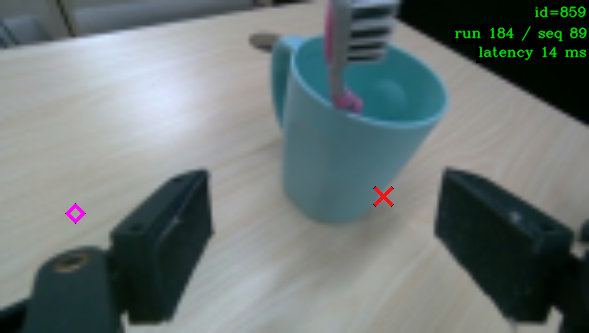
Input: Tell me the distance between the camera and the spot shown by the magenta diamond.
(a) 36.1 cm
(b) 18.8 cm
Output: (b)
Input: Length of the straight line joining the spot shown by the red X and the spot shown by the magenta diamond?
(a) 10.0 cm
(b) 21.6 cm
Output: (b)
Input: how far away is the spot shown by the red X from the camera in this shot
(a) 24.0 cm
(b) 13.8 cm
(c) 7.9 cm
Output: (a)
